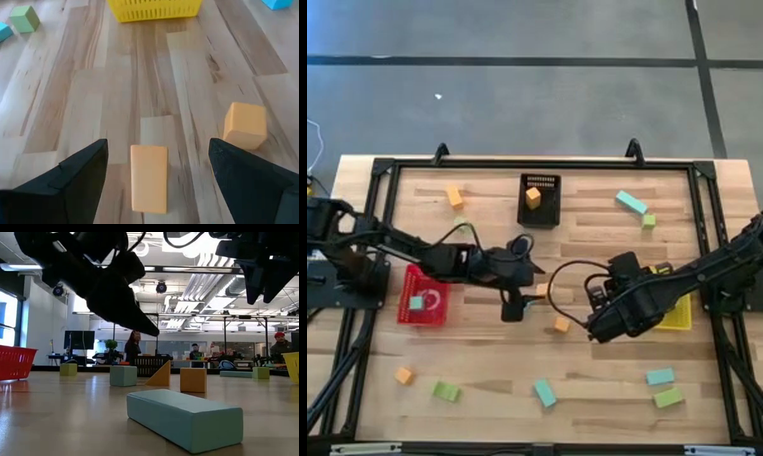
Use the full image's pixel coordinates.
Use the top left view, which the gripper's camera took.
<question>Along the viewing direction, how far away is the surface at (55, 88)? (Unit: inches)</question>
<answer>10.0 in or so.</answer>
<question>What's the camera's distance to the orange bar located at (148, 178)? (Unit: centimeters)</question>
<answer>It's roughly 15.4 cm from the lens.</answer>
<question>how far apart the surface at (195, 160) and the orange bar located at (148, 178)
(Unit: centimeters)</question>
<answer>They're about 5.5 cm apart.</answer>
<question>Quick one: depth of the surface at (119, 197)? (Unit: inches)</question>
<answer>Approximately 6.8 in.</answer>
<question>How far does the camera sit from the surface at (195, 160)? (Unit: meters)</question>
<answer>0.187 m.</answer>
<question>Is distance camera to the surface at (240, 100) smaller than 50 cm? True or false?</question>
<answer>True.</answer>
